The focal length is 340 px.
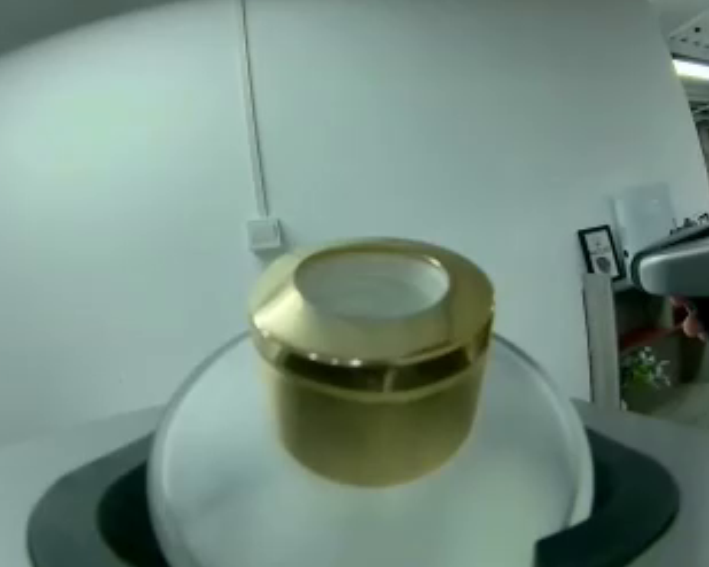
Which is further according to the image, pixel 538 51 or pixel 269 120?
pixel 538 51

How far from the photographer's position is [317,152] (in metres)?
0.967

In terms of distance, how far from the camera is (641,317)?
1.116 m

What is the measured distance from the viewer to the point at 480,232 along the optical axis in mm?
1045

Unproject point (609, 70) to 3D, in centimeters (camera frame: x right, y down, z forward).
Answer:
(111.5, -89.8, 111.2)

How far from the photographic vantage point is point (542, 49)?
3.483 ft

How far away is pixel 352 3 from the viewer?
959 mm

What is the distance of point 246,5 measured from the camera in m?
0.911

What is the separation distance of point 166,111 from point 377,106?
65.6 cm

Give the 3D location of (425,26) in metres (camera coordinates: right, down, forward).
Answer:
(0.247, -0.895, 0.996)

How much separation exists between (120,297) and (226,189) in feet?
1.456

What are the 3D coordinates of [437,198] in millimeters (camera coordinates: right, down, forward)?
(255, -259, 1021)

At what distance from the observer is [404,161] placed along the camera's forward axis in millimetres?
1002

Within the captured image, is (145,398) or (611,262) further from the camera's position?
(611,262)

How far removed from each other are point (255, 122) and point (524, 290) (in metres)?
1.002

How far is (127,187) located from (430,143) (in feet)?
3.070

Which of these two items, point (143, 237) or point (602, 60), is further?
point (602, 60)

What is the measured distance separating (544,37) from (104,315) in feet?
6.091

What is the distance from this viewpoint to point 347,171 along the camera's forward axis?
3.219ft

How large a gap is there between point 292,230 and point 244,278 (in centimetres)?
19.2

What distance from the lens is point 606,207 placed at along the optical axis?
1.114 metres
